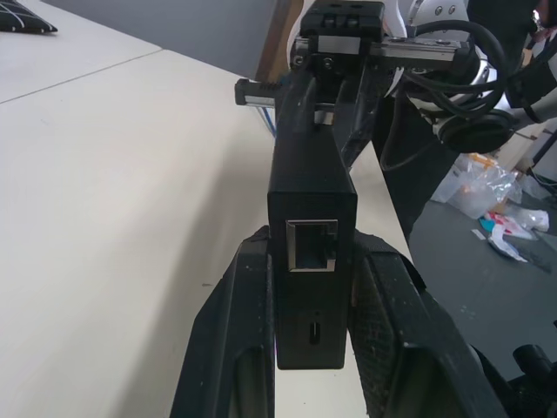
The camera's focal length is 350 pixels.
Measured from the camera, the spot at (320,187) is 78 millimeters away.
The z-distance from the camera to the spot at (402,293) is 65 millimeters.
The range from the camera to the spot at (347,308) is 84 millimeters.
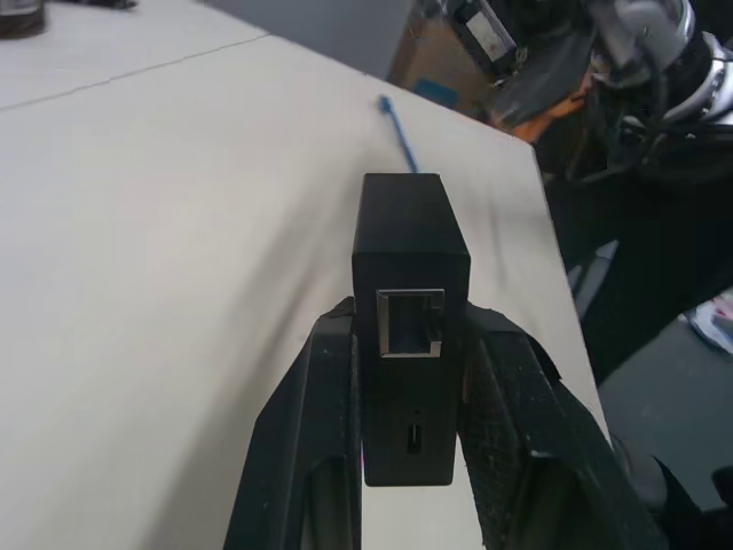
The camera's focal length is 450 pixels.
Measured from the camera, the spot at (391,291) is 76 millimeters away.
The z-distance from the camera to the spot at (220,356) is 190 millimeters.
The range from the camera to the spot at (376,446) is 89 millimeters.
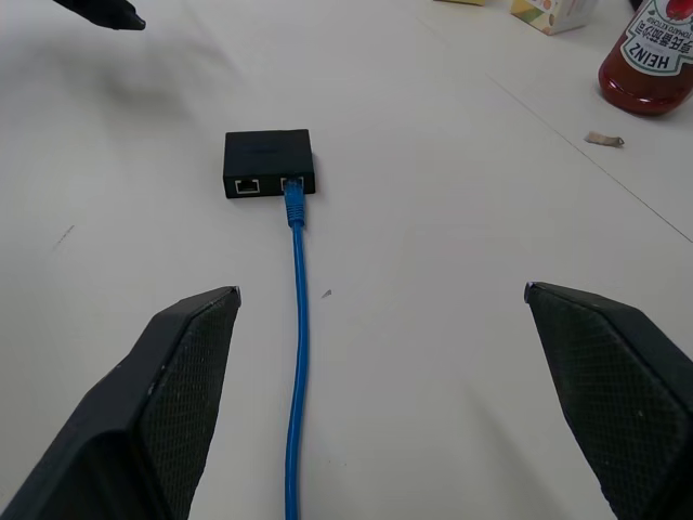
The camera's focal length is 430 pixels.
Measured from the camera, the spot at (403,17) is 454 millimeters away.
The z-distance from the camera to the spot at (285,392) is 179 millimeters.
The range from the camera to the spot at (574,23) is 459 millimeters.
